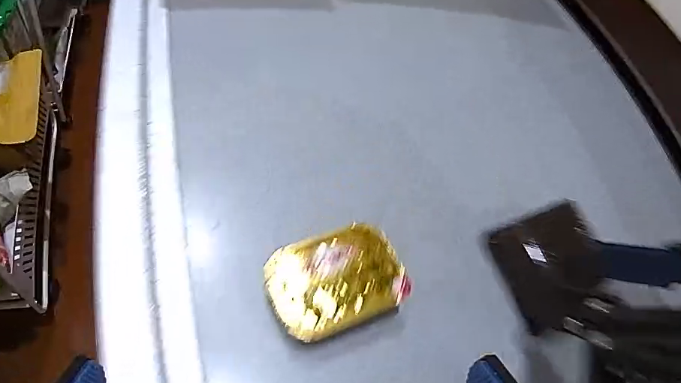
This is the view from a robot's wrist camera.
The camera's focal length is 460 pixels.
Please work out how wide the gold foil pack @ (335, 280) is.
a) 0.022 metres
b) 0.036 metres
b
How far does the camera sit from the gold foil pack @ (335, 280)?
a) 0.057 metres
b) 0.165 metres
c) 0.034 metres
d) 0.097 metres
b
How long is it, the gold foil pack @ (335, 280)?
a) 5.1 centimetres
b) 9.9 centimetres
a
